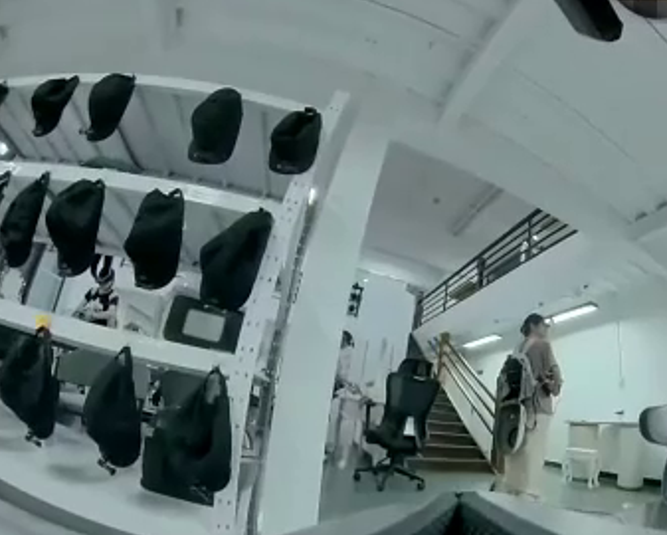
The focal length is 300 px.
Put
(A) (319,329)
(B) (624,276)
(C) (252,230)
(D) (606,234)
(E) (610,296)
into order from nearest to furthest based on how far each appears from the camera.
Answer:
(C) (252,230), (A) (319,329), (D) (606,234), (B) (624,276), (E) (610,296)

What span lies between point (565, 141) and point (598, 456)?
3264mm

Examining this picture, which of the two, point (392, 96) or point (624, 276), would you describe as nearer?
point (392, 96)

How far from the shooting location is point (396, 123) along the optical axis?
1842 millimetres

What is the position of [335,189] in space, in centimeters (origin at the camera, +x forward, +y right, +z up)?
(154.7, 0.1, 38.2)

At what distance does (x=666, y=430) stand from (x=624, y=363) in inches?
159.93

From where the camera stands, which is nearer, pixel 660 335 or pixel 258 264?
pixel 258 264

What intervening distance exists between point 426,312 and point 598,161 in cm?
418.0

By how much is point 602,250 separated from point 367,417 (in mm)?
2835

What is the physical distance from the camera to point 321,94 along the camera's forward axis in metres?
2.074

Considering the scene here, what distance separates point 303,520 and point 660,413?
1.306m

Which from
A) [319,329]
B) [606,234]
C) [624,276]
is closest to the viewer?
[319,329]

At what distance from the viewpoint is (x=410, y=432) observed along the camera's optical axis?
218.2 cm

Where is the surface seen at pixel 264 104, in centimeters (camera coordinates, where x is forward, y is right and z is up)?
(107.0, -25.8, 55.7)

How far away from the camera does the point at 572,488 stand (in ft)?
5.855

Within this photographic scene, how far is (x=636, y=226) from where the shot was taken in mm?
1858

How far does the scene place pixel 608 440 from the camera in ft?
6.630

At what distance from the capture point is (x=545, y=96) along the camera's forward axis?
1542 millimetres

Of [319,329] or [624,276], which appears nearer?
[319,329]

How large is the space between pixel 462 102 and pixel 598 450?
12.434ft

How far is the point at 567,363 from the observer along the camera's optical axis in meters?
3.239

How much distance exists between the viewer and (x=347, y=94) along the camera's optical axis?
1.150m

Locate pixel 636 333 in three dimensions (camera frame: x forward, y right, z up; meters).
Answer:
(2.314, 3.563, -0.600)
